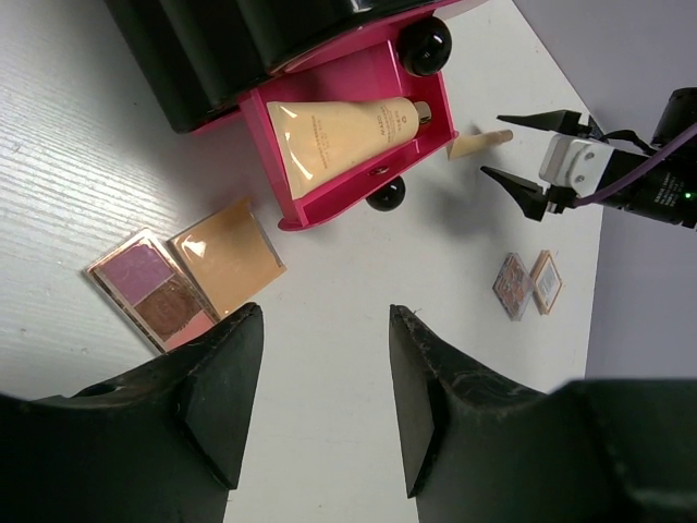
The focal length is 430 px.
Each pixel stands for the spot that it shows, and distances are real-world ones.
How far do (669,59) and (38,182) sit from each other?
0.804 m

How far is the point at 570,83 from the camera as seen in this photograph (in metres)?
0.713

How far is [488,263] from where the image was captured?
55.0 cm

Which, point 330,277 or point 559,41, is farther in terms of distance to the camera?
point 559,41

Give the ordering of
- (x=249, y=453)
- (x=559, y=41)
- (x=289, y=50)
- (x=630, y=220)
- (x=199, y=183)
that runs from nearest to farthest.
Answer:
1. (x=289, y=50)
2. (x=199, y=183)
3. (x=249, y=453)
4. (x=559, y=41)
5. (x=630, y=220)

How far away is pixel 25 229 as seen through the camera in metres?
0.242

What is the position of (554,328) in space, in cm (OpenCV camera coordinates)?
(33.8, 9.9, 67.0)

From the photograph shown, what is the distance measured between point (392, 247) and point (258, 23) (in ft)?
0.925

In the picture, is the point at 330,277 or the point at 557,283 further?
the point at 557,283

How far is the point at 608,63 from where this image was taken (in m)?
0.658

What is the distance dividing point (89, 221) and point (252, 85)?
13.7cm

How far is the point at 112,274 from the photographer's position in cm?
26.6

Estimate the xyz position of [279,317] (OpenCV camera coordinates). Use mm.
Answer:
(-50, 42, 350)

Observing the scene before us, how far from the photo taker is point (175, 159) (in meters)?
0.297

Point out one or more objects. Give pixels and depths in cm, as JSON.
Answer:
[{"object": "open pink drawer", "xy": [420, 143], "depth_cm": 33.3}, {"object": "tan compact", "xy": [229, 253], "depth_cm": 31.3}, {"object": "wider beige tube", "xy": [343, 132], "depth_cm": 25.6}, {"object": "pink-brown palette", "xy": [154, 289], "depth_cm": 28.2}]

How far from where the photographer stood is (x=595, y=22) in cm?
59.3

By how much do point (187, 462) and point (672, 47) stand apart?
804 millimetres

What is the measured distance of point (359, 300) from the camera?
40.8 cm
